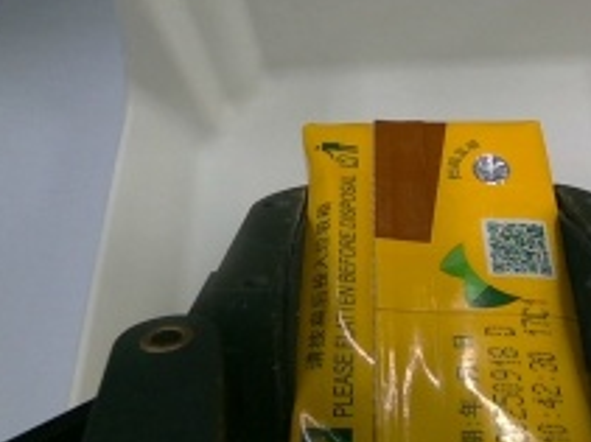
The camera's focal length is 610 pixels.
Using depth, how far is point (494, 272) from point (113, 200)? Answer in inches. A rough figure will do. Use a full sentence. From point (494, 272) to point (113, 200) it is 5 in.
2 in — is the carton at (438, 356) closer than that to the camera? No.
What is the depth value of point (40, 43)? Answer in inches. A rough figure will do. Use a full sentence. The z-distance from the camera to point (40, 43) is 11 in.
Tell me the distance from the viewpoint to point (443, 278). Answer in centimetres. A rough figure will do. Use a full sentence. Seen from the camera, point (443, 278) lies at a depth of 9 cm.
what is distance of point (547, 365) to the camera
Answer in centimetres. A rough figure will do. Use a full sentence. From the viewpoint of this photo, point (547, 365) is 8 cm away.
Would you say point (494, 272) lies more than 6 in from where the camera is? No.
